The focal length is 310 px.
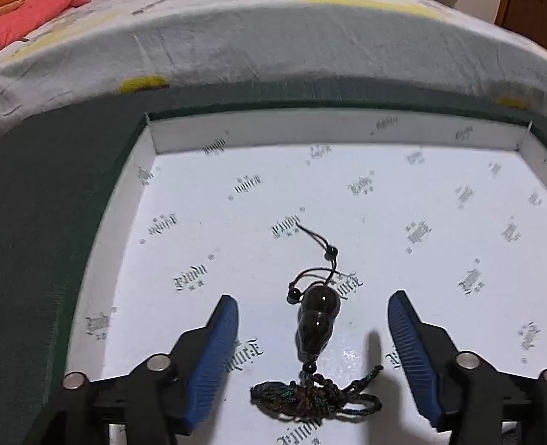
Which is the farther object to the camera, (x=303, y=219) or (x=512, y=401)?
(x=303, y=219)

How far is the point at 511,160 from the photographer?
216 mm

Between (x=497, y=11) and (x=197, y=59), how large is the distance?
2.103m

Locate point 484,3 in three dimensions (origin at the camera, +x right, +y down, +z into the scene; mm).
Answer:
(1262, -1398, 1257)

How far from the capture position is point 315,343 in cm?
12.1

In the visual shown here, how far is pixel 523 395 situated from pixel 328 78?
15.37 inches

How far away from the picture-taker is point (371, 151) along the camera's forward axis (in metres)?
0.217

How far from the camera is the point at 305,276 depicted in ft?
0.499

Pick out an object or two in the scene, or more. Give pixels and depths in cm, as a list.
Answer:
- white tray (146,187): 19.8 cm
- dark gourd pendant (318,322): 12.4 cm

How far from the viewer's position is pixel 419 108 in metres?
0.206

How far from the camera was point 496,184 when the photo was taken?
19.5 cm

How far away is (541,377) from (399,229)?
0.123 meters

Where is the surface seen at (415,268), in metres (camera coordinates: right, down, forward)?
(0.075, 0.025, 0.152)

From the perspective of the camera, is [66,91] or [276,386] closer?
[276,386]

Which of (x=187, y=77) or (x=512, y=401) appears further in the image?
(x=187, y=77)

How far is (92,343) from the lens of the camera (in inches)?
4.65

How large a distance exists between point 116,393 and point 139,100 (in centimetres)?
34.7

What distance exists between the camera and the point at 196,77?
37.2cm
